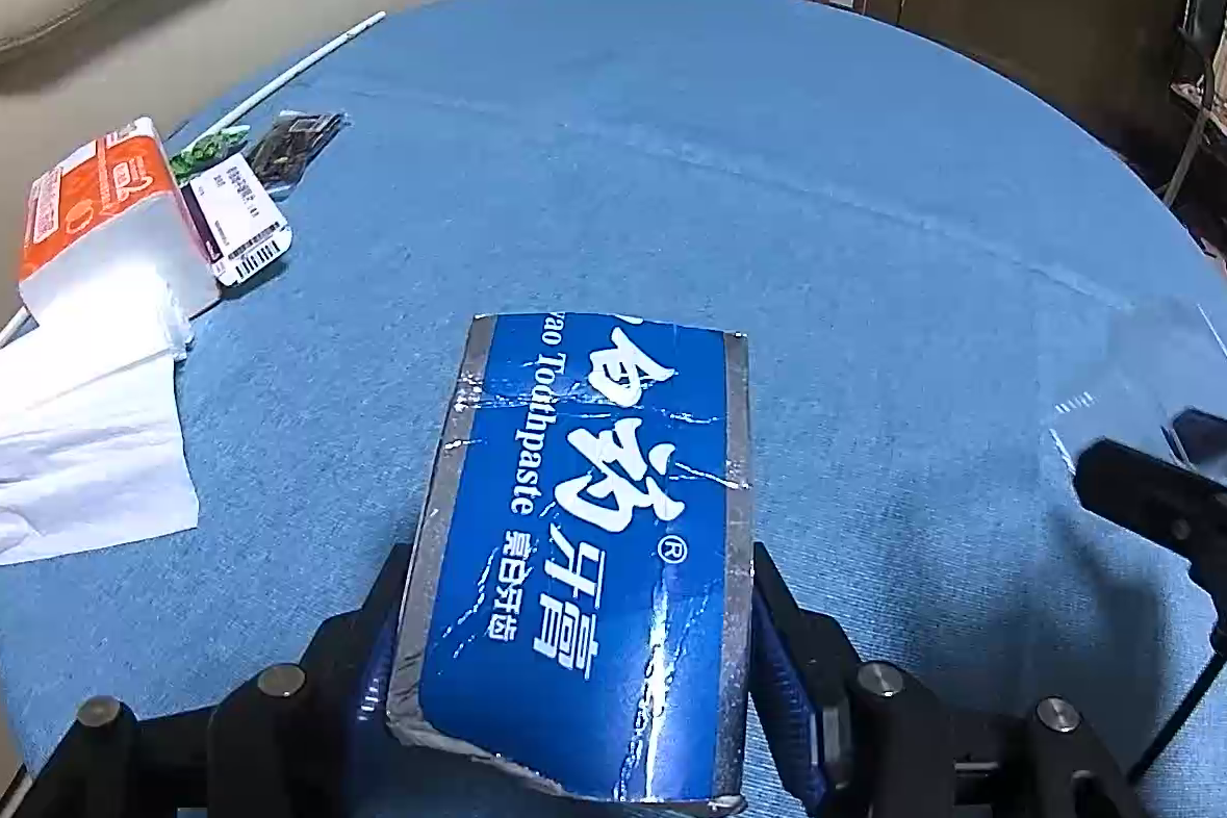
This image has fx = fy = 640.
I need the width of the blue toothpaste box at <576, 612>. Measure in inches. I'd estimate 2.0 in.
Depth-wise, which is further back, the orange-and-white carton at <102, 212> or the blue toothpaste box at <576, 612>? The orange-and-white carton is the more distant one.
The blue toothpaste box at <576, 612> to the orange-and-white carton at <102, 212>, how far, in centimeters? ~26.6 cm
